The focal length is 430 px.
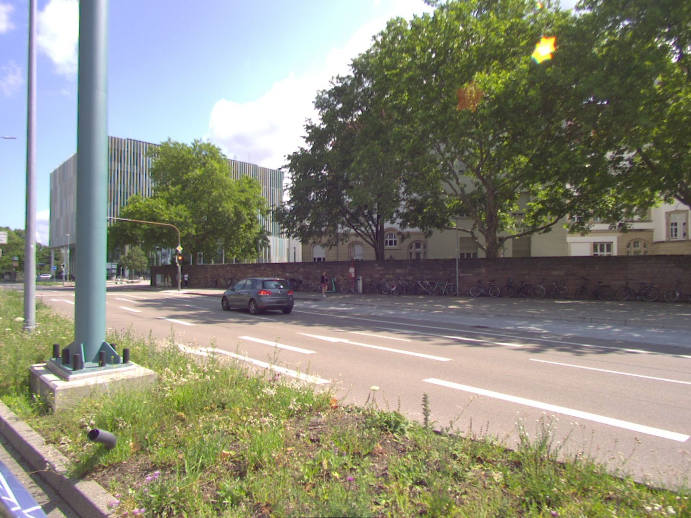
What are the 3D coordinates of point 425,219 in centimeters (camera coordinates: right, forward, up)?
(510, 2778, 247)

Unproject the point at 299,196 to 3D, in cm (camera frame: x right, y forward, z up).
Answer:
(-304, 2836, 403)

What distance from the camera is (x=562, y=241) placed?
33550mm

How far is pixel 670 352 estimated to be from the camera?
31.1 feet

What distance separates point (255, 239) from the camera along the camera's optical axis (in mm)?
51394

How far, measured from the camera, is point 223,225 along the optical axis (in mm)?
44018

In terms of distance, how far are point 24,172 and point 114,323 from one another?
620cm

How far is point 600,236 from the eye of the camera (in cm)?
4722

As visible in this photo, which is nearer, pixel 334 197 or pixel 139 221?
pixel 334 197

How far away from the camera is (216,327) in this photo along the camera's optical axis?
1308 centimetres

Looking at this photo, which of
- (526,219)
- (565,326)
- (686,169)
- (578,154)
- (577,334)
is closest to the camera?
(577,334)

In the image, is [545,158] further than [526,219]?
No

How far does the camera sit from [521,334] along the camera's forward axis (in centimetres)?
1247

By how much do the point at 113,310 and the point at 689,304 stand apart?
25731 millimetres

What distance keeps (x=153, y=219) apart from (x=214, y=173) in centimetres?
722

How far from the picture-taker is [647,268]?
2080 cm

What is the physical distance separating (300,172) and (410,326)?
15.5 m

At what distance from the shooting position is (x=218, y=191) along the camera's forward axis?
147 feet

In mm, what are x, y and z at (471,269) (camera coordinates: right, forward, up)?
(7354, 25355, -585)

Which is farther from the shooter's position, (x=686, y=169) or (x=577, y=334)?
(x=686, y=169)

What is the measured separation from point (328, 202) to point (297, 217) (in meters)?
4.64

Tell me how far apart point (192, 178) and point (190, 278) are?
1005cm

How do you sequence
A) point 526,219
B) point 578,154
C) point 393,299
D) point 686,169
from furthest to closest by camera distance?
point 526,219
point 393,299
point 686,169
point 578,154
